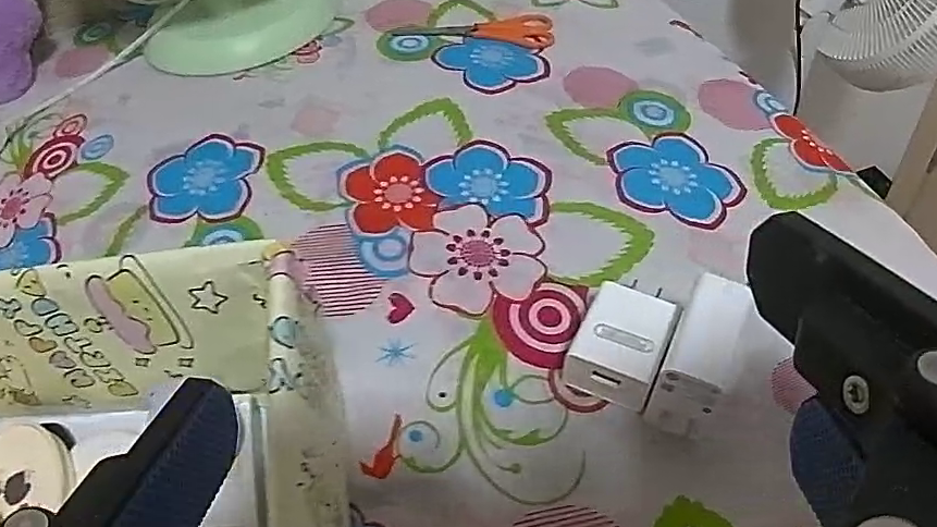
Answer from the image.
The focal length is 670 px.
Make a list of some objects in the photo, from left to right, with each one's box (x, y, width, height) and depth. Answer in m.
- orange scissors: [393, 13, 161, 38], 0.519 m
- white power adapter: [562, 282, 116, 131], 0.274 m
- white power adapter: [643, 273, 113, 163], 0.247 m

